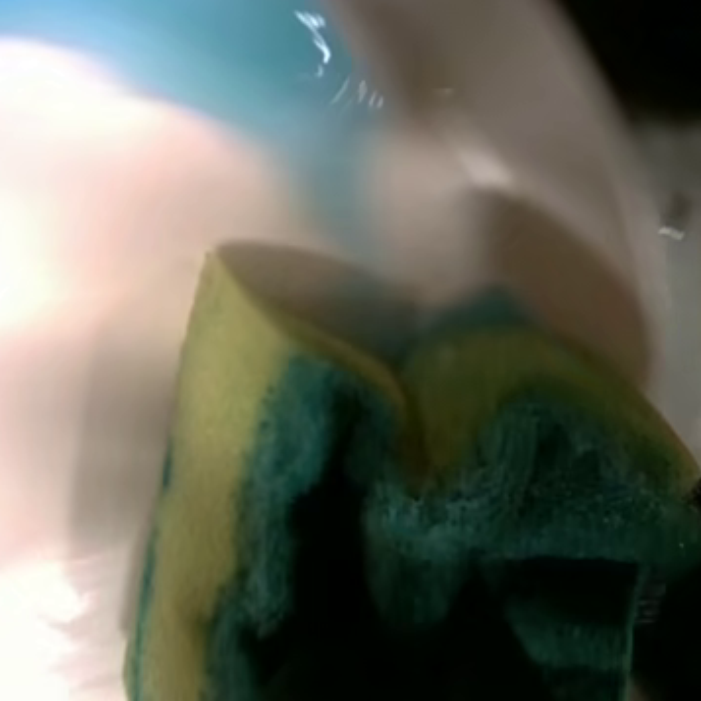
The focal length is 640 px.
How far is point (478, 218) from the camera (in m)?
0.106
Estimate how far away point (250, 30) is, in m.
0.080
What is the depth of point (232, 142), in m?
0.082
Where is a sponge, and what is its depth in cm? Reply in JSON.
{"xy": [429, 513], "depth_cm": 7.4}
